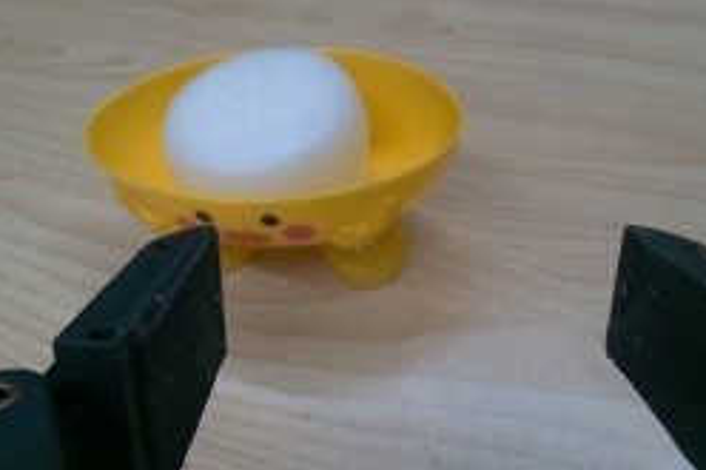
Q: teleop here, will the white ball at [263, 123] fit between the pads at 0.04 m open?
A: No
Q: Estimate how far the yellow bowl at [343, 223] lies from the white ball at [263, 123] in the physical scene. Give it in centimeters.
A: Around 4 cm
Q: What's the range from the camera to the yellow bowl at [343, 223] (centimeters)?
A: Around 19 cm
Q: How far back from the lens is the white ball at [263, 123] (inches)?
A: Around 7 in
